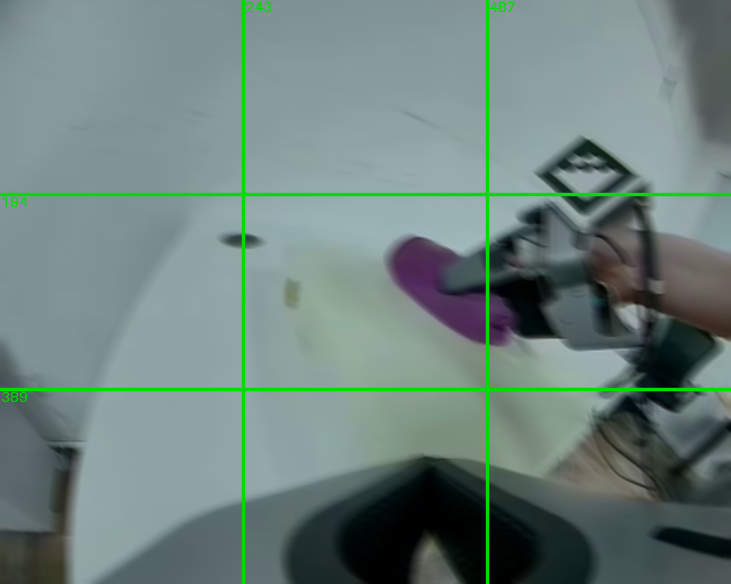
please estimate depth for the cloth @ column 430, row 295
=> Roughly 25.4 cm from the viewpoint.
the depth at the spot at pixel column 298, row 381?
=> 22.0 cm from the camera.
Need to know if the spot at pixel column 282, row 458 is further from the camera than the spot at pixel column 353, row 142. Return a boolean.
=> False
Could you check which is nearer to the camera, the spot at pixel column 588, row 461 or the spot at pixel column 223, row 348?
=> The spot at pixel column 223, row 348 sits closer.
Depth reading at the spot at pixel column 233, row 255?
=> Close to 40.4 cm.
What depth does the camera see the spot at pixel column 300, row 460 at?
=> Looks like 15.6 cm.
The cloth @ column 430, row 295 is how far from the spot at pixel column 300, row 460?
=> Roughly 19.0 cm in a straight line.
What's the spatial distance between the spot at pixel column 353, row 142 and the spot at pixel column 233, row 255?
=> It's about 34.5 cm.
